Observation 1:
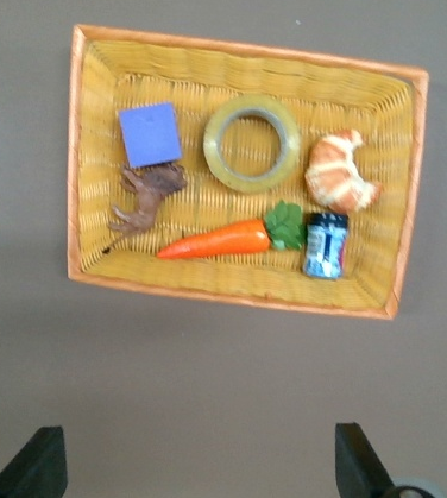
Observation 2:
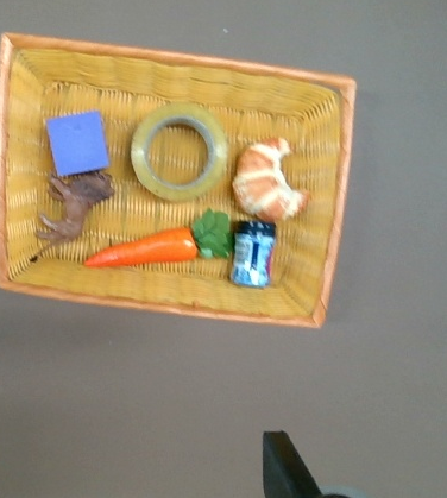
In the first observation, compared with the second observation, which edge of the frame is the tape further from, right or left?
left
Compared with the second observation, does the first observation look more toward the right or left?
left
